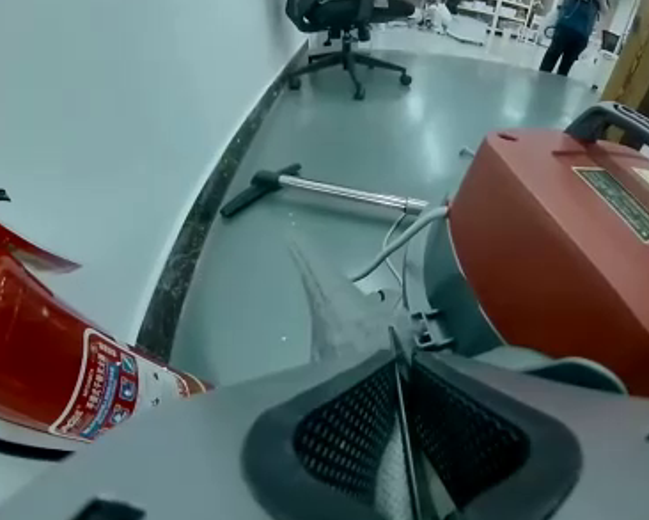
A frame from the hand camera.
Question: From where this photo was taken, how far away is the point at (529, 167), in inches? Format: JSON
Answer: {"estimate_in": 3.9}

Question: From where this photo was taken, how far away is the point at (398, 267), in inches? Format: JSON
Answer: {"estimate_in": 22.5}

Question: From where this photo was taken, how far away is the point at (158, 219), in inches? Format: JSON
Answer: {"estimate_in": 20.8}

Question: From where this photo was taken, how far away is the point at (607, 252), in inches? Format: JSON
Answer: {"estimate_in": 2.6}

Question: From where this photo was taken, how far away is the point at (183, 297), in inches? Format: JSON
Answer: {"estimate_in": 23.0}

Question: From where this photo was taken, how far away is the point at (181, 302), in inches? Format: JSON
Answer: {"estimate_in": 22.7}

